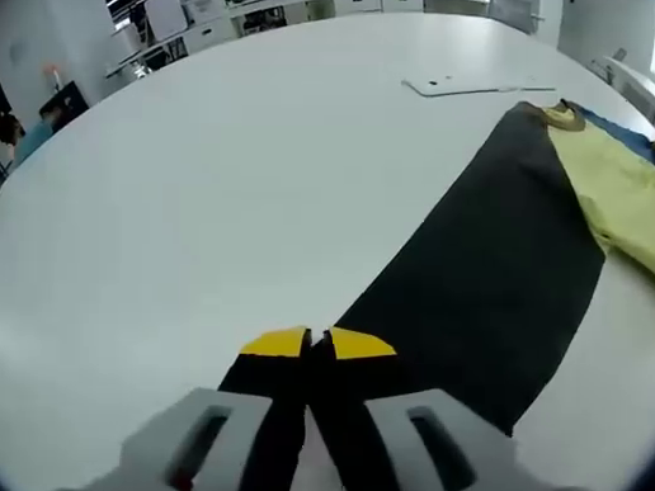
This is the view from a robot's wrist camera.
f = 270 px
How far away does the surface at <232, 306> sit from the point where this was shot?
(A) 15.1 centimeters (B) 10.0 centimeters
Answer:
A
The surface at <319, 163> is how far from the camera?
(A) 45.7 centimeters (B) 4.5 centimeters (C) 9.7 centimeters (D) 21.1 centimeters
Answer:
D
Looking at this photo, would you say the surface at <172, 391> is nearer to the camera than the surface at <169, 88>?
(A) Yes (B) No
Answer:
A
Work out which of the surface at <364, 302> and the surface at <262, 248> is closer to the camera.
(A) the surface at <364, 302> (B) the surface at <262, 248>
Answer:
A
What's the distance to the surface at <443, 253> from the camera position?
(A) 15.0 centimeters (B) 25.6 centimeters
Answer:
A
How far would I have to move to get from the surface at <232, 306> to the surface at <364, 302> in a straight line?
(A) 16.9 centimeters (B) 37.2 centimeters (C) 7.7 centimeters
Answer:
C
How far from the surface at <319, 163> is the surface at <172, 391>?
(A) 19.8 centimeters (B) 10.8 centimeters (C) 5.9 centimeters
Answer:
A
